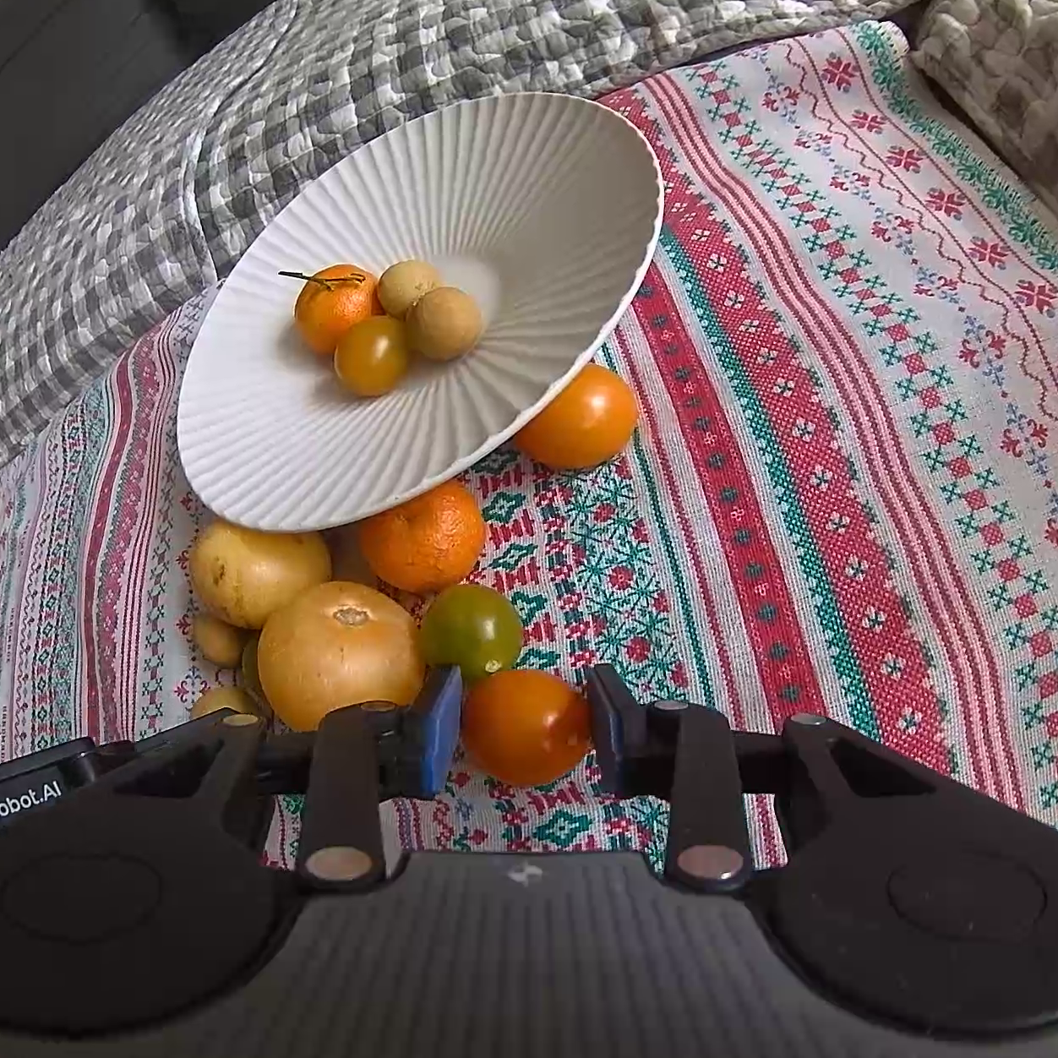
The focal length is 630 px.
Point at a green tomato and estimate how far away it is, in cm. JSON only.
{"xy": [469, 629], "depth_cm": 16.8}
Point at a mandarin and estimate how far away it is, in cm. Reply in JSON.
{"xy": [422, 544], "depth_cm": 17.9}
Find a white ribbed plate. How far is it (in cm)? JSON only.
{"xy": [530, 198], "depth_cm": 22.2}
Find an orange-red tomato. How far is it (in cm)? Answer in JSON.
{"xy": [526, 724], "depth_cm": 14.3}
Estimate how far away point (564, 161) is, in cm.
21.1
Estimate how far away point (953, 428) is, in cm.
14.7
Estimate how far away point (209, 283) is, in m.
0.330
